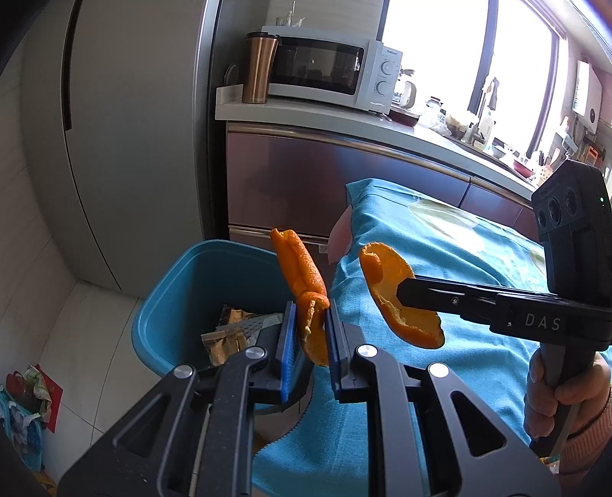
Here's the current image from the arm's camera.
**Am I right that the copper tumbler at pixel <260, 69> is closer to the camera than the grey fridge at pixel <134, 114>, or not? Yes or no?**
no

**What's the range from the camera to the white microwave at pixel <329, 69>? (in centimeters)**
Depth: 55.9 centimetres.

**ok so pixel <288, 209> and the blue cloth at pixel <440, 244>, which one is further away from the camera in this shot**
My answer is pixel <288, 209>.

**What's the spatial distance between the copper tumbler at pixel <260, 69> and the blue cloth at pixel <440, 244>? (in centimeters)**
Around 55.8 centimetres, point to point.

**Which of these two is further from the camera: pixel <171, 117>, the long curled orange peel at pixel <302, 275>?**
pixel <171, 117>

